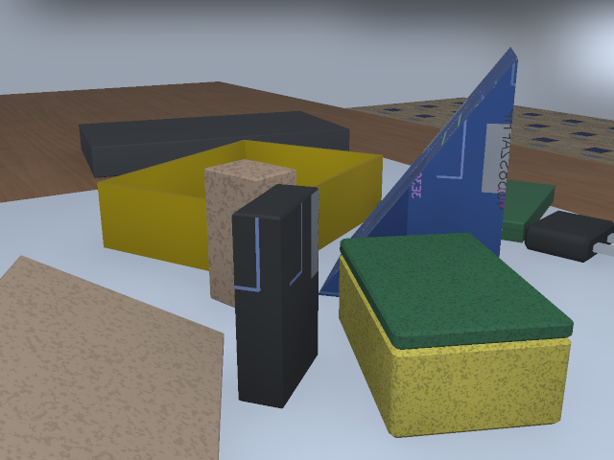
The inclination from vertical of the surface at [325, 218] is 0 deg.
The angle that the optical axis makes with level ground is 18 deg.
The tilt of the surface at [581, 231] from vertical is 88 deg.
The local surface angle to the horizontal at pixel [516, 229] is 90 deg.
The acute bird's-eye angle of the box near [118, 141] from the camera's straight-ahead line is 68 deg.
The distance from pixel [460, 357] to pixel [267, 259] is 2.7 in.
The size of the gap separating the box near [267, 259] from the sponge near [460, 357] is 0.6 in.
